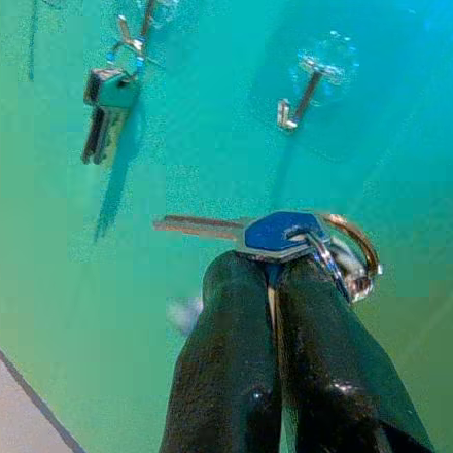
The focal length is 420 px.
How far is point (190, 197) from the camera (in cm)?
18.8
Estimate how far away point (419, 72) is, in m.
0.127
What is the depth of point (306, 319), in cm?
7.1
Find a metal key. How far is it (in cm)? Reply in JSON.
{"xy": [111, 90], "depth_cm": 19.0}
